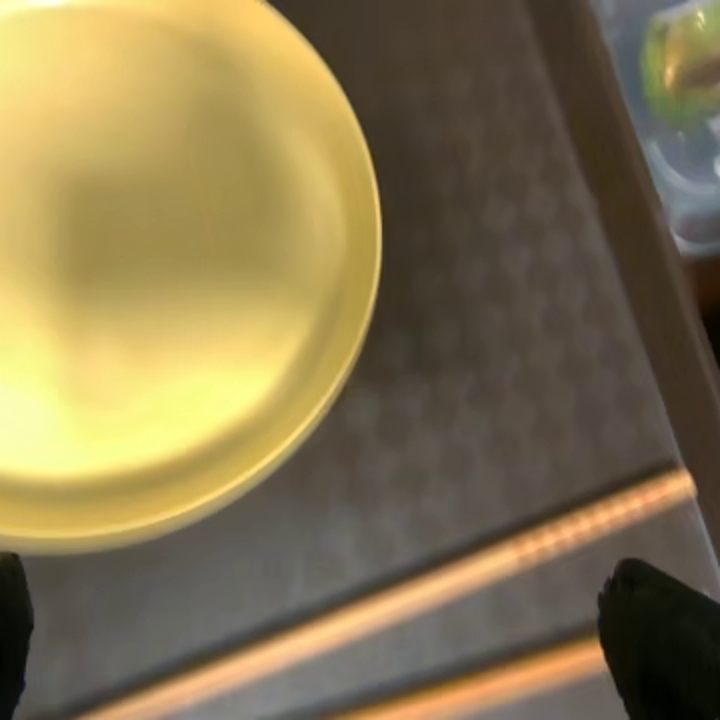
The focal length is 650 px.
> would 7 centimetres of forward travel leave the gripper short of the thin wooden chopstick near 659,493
Yes.
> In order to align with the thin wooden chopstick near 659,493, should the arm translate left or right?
right
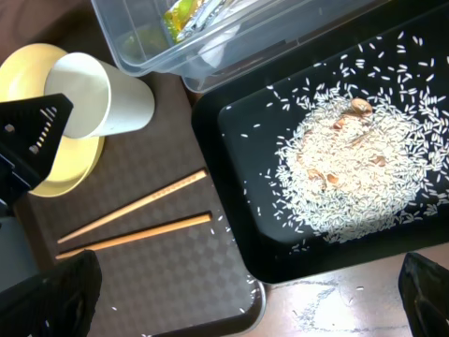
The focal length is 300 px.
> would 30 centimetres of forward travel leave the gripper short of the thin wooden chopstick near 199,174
No.
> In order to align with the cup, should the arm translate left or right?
left
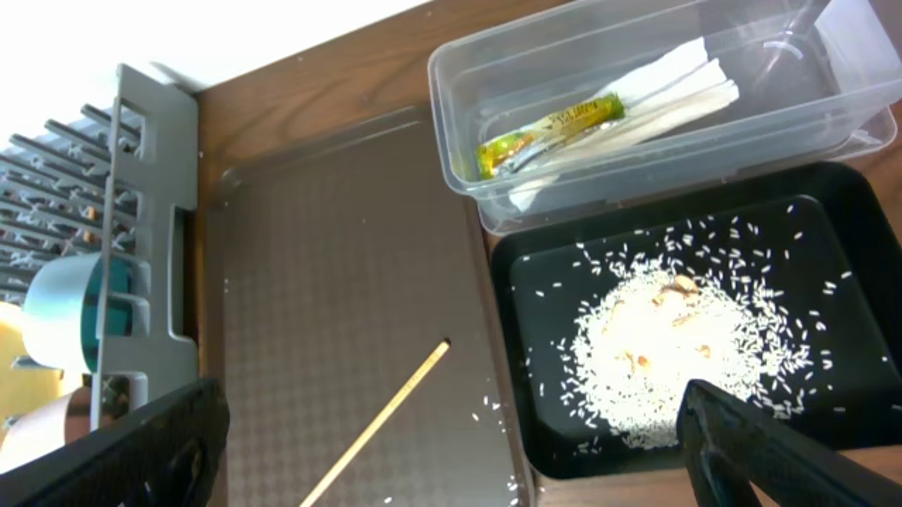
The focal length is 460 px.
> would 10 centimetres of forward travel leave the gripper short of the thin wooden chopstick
Yes.
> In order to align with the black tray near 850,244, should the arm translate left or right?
right
